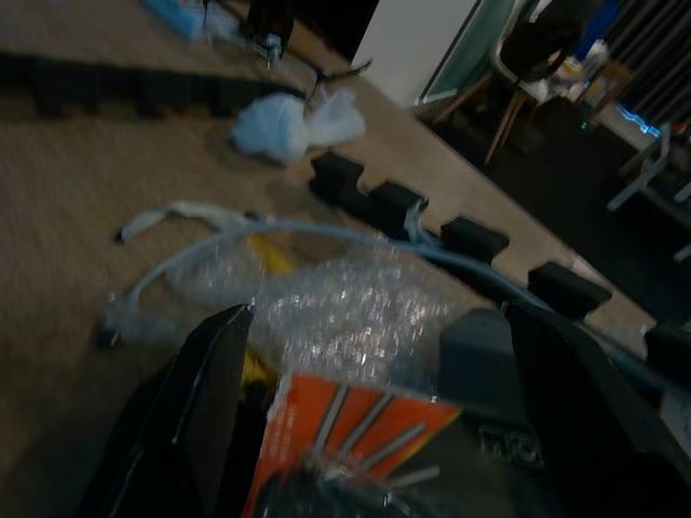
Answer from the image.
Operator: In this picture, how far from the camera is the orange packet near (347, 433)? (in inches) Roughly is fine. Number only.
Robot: 5
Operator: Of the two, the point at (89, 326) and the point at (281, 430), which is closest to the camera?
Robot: point at (281, 430)
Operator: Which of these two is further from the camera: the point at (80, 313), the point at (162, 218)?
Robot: point at (162, 218)
